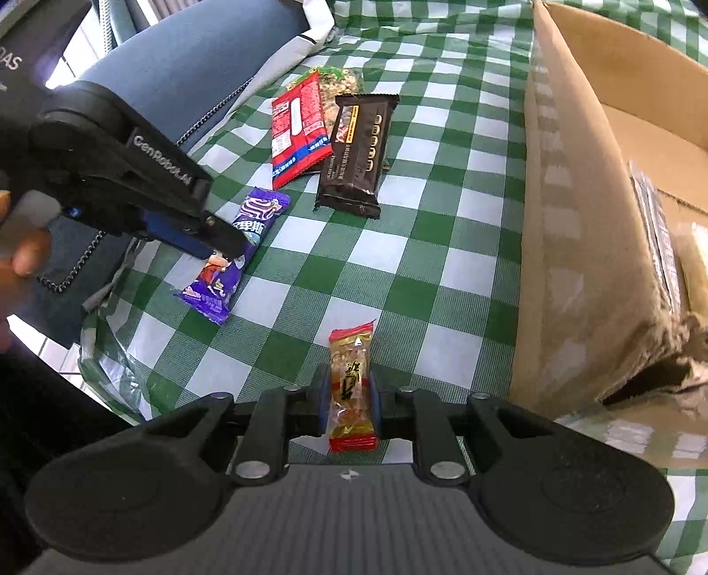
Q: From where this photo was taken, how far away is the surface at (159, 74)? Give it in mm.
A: I'd say 240mm.
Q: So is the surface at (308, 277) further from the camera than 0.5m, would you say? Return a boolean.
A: False
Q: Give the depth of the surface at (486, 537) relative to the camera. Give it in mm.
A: Around 37mm.
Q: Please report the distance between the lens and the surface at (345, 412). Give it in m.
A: Roughly 0.133m from the viewpoint.
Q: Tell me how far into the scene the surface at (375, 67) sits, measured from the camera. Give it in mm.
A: Roughly 352mm.
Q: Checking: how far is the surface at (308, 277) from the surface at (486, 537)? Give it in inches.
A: Looks like 7.8in.
